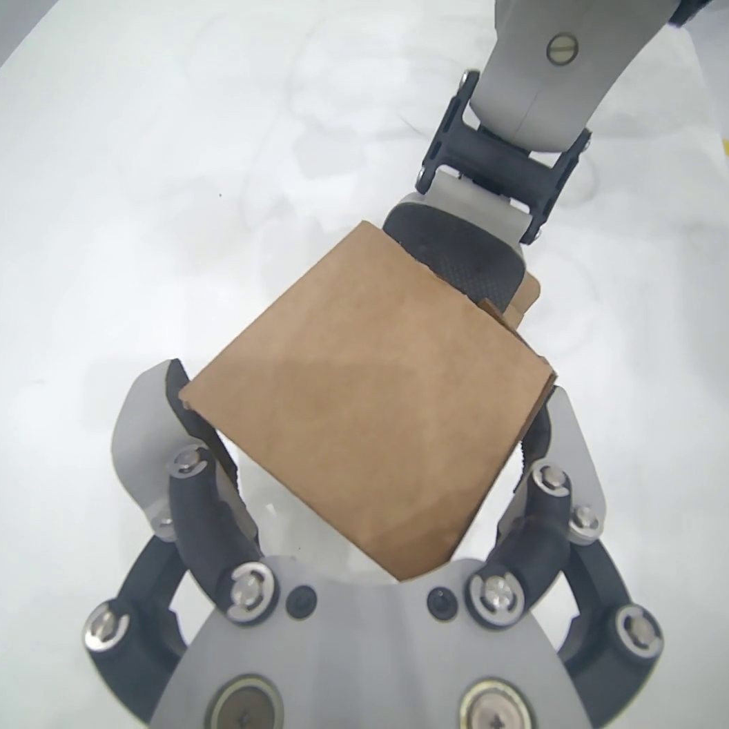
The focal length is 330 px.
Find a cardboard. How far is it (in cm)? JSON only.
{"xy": [374, 391], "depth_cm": 9.7}
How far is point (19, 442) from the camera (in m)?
0.148
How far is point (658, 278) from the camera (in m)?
0.231
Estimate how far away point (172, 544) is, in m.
0.075
